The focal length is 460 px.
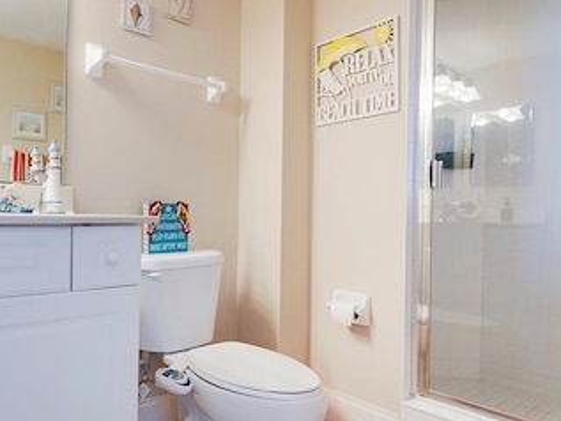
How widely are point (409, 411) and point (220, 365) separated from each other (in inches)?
33.2

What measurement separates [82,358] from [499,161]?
189cm

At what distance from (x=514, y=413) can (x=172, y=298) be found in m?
1.30

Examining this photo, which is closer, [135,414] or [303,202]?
[135,414]

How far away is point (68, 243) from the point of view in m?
1.03

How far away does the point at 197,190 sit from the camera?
2.02 metres

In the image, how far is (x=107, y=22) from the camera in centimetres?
166

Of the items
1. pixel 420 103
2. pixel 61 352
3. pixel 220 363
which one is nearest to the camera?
pixel 61 352

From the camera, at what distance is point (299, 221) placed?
2173 mm

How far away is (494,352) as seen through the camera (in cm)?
226

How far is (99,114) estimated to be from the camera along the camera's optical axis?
1.64m

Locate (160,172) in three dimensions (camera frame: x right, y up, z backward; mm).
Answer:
(-514, 160, -1864)

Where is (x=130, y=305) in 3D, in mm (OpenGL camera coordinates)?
(-405, -253, -1169)

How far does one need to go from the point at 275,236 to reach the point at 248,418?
2.89ft

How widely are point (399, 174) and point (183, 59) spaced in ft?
3.32

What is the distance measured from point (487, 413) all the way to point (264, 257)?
0.97 meters

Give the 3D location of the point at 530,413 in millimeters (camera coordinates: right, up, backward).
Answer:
(867, -744, -1978)

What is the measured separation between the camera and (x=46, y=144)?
1474 mm

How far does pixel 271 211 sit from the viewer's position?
6.88 feet

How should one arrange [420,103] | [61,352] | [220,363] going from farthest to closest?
[420,103], [220,363], [61,352]

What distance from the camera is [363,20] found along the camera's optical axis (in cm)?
209

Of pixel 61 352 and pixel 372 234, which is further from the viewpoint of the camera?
pixel 372 234
